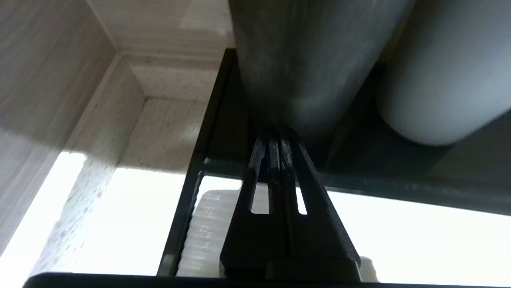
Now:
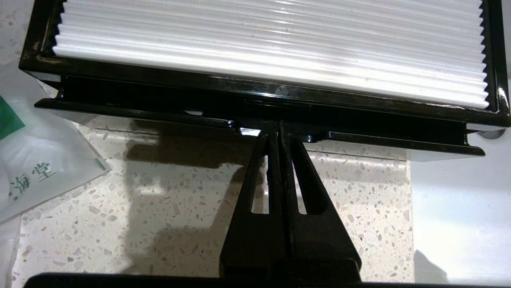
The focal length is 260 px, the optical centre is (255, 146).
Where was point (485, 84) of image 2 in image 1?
out of view
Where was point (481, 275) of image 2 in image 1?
out of view
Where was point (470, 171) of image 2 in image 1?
out of view
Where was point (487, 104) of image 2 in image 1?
out of view
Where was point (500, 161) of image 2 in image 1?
out of view
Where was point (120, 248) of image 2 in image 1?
out of view
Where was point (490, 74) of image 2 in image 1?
out of view
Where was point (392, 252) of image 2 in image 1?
out of view
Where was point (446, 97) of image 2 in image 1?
out of view
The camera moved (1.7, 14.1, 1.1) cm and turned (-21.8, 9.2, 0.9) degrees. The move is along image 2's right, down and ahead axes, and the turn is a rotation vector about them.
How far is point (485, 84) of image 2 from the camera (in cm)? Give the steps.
Same point in image 1: out of view, so can't triangulate
Estimated depth ~ 12.5 cm
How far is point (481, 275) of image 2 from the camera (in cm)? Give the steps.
Same point in image 1: out of view, so can't triangulate
Estimated depth ~ 31.4 cm
